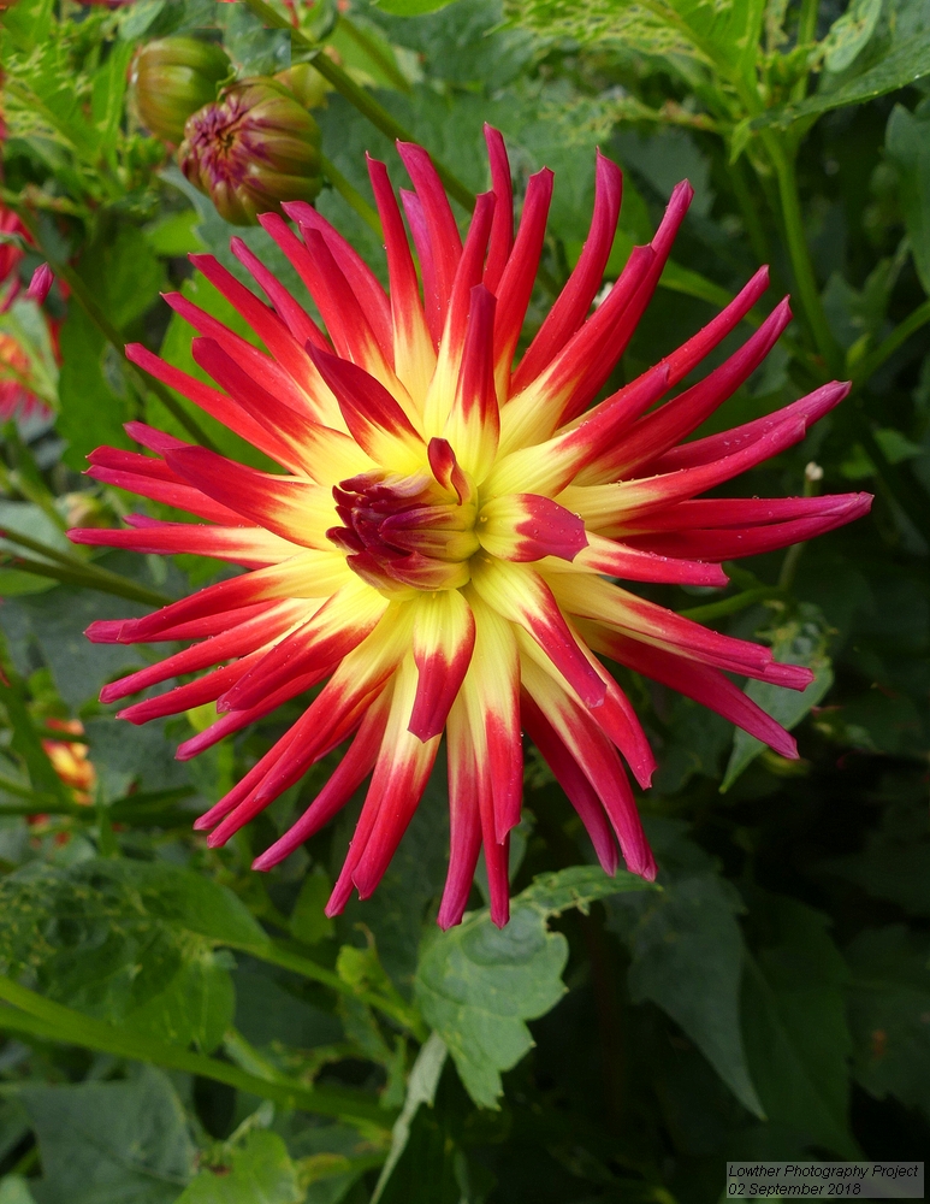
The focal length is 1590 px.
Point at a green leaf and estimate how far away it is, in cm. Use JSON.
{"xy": [689, 952], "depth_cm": 32.1}
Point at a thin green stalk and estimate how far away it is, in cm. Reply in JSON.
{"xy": [801, 253], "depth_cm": 30.8}
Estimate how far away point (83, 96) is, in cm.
33.0
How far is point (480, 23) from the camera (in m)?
0.321
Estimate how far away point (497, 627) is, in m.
0.248
